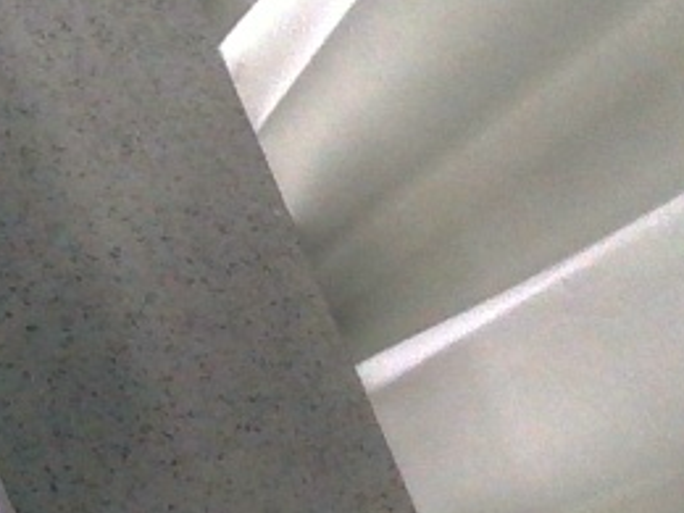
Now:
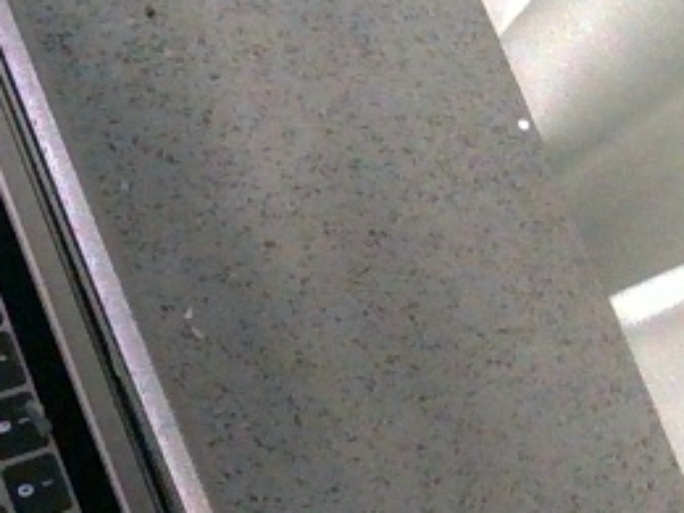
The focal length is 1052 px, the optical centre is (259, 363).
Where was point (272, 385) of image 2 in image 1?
[30, 456]
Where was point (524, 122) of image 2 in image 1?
[278, 209]
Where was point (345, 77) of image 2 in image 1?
[108, 174]
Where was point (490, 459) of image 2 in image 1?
out of view
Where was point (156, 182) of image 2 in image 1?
out of view
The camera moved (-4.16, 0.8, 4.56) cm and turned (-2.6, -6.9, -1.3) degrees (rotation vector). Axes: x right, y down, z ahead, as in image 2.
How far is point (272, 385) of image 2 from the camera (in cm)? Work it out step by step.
Match in image 1: (30, 456)
Lens distortion: small
With the camera's turn undone = (30, 456) rotated by (2.6, 6.9, 1.3) degrees = (159, 403)
Disparity in x = 159 − 272 = -113 px
Pixels from centre = 159 − 259 = -100 px
Depth = (focal length × move right − pixels from centre × move ahead) / disparity = (1052 × (-4.16) − (-100) × 4.56) / (-113) = (-4376.32 − (-456)) / (-113) = -3920.32 / (-113) = 34.7 cm
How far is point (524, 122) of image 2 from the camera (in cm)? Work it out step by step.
Match in image 1: (278, 209)
Lens distortion: small
With the camera's turn undone = (278, 209) rotated by (2.6, 6.9, 1.3) degrees = (410, 160)
Disparity in x = 410 − 524 = -114 px
Pixels from centre = 410 − 259 = 151 px
Depth = (focal length × move right − pixels from centre × move ahead) / disparity = (1052 × (-4.16) − 151 × 4.56) / (-114) = (-4376.32 − 688.56) / (-114) = -5064.88 / (-114) = 44.4 cm
